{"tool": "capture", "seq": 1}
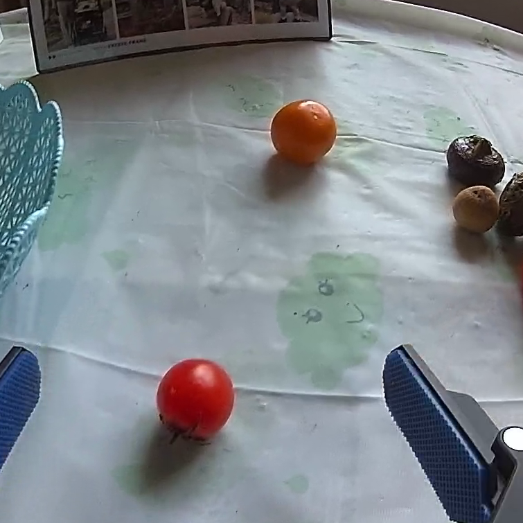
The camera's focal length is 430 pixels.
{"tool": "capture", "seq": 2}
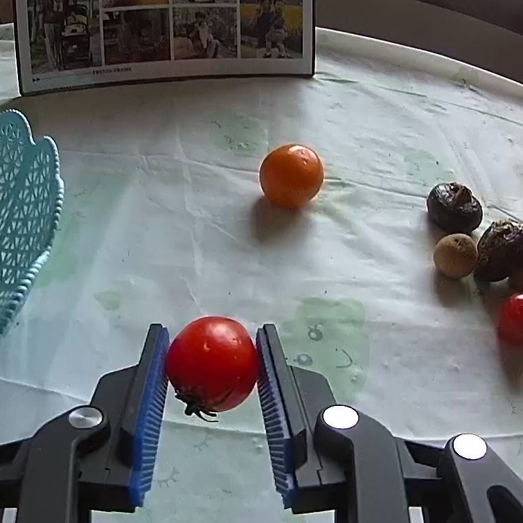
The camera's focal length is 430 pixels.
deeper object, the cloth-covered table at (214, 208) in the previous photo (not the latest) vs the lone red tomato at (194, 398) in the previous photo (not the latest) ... cloth-covered table
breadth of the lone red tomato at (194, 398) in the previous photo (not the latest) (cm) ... 3
